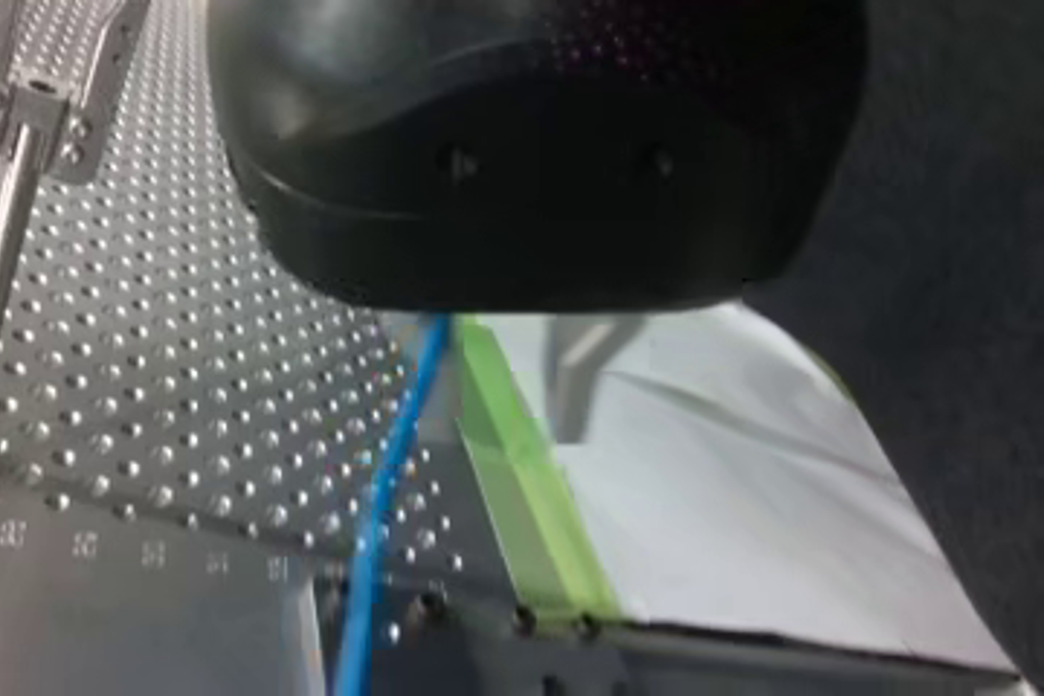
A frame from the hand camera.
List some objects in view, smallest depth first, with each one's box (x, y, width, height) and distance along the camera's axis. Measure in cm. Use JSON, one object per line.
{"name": "metal bracket", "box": [302, 580, 713, 116], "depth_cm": 28.9}
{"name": "green tape strip", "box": [455, 319, 166, 299], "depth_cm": 36.0}
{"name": "white paper sheet", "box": [481, 304, 531, 366], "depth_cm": 49.6}
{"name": "metal bracket", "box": [545, 313, 102, 131], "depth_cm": 54.3}

